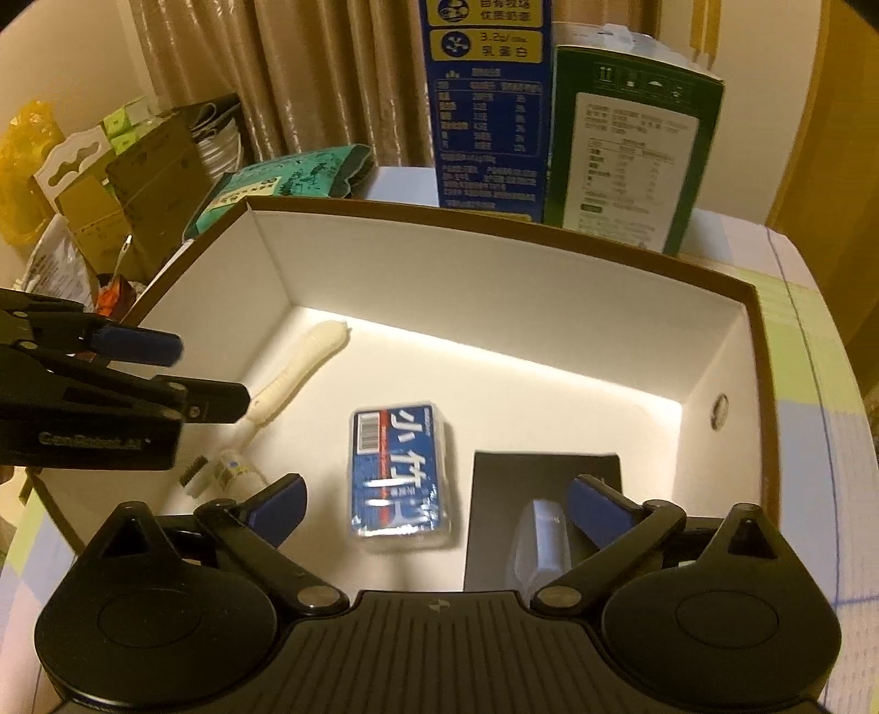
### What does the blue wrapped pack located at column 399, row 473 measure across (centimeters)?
approximately 4.9 centimeters

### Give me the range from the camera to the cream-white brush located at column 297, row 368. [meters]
approximately 0.282 meters

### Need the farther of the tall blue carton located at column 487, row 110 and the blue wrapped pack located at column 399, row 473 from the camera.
the tall blue carton

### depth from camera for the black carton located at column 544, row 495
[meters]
approximately 0.185 meters

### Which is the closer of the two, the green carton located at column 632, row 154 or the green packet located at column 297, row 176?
the green carton

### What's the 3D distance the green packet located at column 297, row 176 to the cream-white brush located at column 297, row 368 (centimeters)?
approximately 24.1 centimeters

